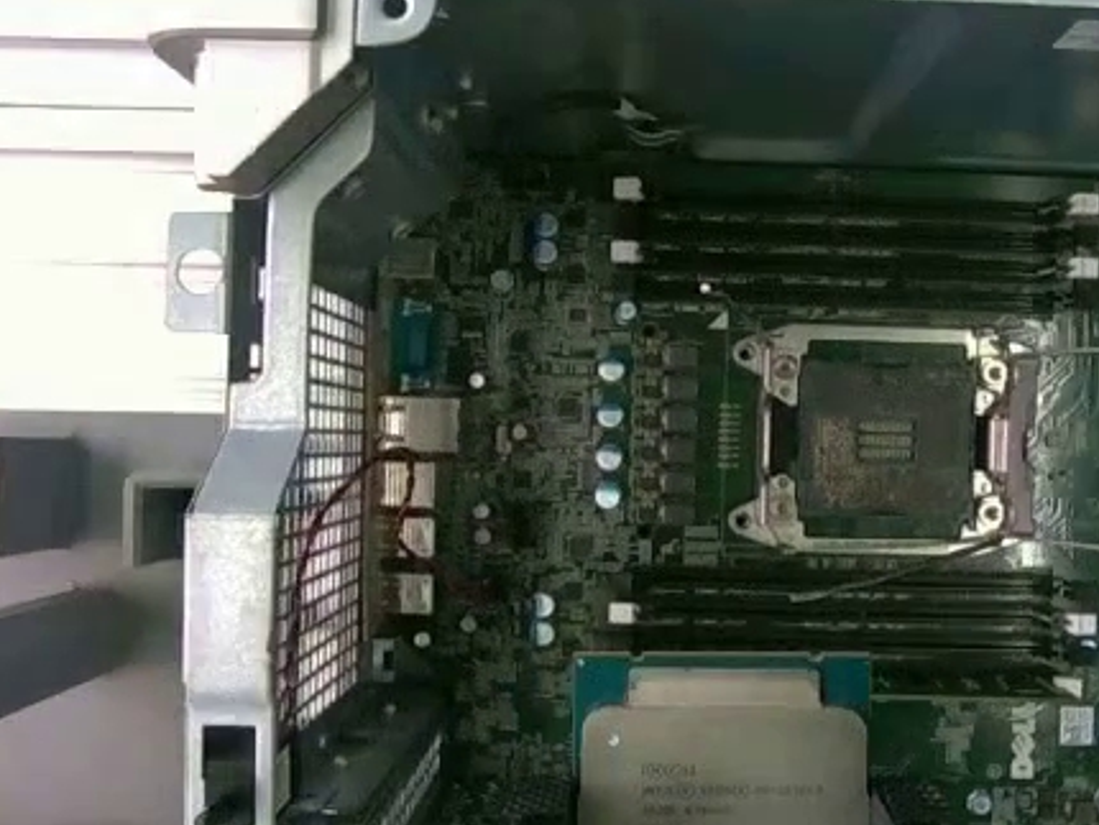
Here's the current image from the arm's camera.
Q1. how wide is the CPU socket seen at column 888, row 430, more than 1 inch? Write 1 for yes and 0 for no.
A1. 1

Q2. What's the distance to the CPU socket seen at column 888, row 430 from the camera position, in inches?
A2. around 13 inches

